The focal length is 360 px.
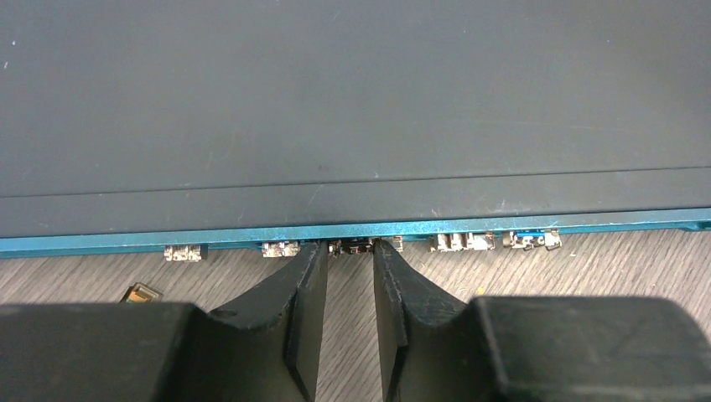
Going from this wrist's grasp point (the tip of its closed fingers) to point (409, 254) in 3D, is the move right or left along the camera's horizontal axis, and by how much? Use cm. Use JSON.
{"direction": "right", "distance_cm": 2.8}

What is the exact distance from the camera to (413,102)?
0.145 metres

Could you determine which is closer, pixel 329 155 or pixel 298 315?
pixel 298 315

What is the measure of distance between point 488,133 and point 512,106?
1.6 cm

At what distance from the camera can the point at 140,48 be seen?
149mm

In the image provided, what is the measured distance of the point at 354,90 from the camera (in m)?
0.146

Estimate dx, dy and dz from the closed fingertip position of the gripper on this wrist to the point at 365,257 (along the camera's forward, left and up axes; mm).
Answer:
(24, -8, -8)

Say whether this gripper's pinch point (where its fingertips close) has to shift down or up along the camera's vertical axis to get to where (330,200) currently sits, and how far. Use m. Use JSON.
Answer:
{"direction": "up", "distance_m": 0.019}

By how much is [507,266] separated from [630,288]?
0.059 meters

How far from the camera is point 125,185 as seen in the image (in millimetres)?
135

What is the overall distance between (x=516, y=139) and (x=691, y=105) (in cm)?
7.4

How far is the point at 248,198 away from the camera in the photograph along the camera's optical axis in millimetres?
134

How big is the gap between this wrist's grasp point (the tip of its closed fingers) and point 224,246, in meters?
0.061

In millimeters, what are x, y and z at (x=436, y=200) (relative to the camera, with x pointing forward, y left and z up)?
(135, -30, 1)

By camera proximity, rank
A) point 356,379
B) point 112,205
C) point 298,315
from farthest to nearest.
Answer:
point 356,379
point 112,205
point 298,315

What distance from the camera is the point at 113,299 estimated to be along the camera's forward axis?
16.8cm

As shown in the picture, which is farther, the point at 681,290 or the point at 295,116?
the point at 681,290

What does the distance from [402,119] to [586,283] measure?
0.119 metres

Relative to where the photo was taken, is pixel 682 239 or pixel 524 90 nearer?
pixel 524 90

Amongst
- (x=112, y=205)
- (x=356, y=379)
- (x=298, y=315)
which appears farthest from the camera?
(x=356, y=379)

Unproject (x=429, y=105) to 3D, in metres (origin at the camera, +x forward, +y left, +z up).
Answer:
(0.145, -0.030, 0.039)

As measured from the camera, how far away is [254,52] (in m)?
0.149

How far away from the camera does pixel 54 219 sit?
133 mm

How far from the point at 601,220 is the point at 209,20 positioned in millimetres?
177

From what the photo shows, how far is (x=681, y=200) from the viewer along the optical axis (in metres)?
0.135

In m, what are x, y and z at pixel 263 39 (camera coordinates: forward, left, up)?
(0.150, 0.038, 0.068)

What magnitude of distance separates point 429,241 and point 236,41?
0.122 meters
